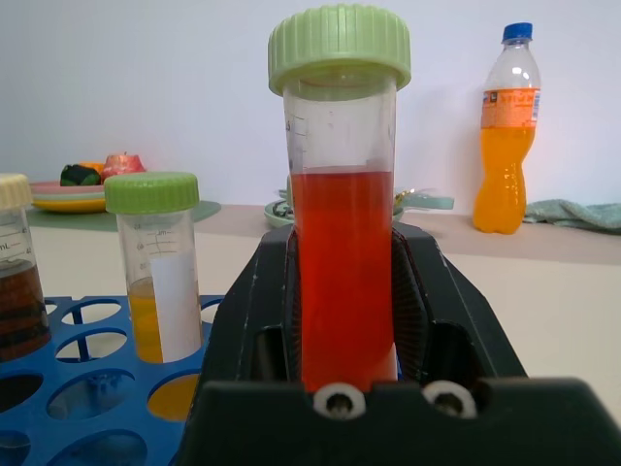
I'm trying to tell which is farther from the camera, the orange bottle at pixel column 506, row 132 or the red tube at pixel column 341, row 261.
the orange bottle

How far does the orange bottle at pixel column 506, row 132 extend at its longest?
approx. 9.9in

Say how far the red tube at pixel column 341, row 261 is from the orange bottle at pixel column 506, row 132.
approx. 18.2in

